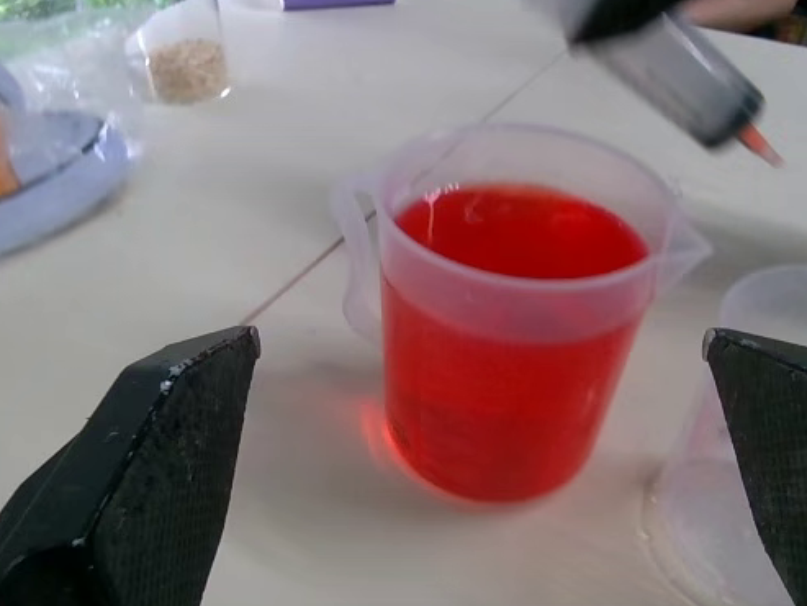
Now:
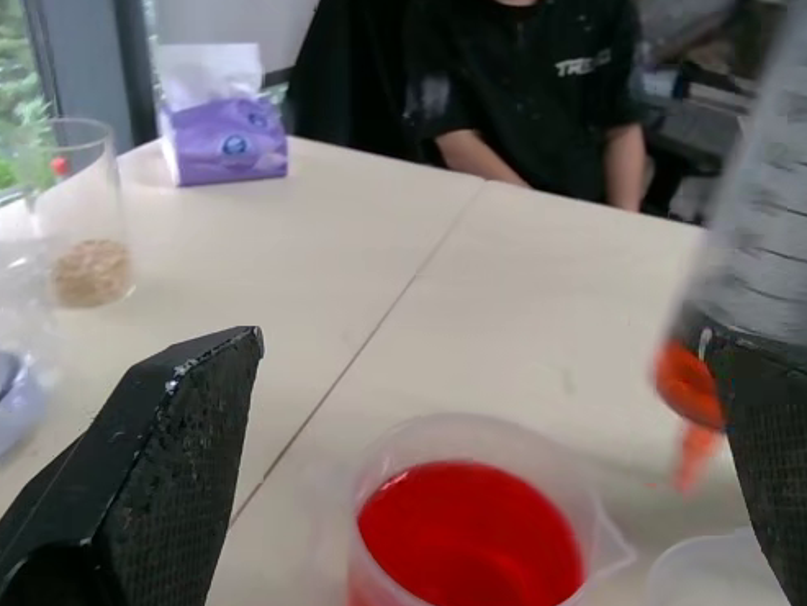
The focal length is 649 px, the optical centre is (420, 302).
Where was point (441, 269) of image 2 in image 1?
[547, 87]
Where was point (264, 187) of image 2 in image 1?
[370, 13]
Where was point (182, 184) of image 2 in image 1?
[287, 7]
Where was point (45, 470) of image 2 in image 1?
on the gripper
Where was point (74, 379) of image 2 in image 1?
[162, 157]
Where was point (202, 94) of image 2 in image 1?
out of view
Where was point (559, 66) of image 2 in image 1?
out of view
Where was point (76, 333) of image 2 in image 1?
[169, 122]
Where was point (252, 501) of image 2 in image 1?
[317, 267]
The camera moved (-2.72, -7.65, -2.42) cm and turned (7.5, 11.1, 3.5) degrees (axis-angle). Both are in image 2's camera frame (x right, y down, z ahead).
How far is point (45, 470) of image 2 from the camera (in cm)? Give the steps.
Match in image 1: it moves with the camera, so can't triangulate
Depth ~ 6.2 cm
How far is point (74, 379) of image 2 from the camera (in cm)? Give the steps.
Match in image 1: (162, 157)
Lens distortion: small
Corrected for the turn = (162, 157) rotated by (-7.5, -11.1, -3.5) degrees = (2, 255)
Parallax in y = 255 - 379 = -124 px
Pixels from centre = 255 - 302 = -47 px
Depth = (focal length * move down - pixels from centre * move ahead) / parallax = (649 * (-7.65) - (-47) * (-2.42)) / (-124) = (-4964.85 - 113.74) / (-124) = -5078.59 / (-124) = 41.0 cm
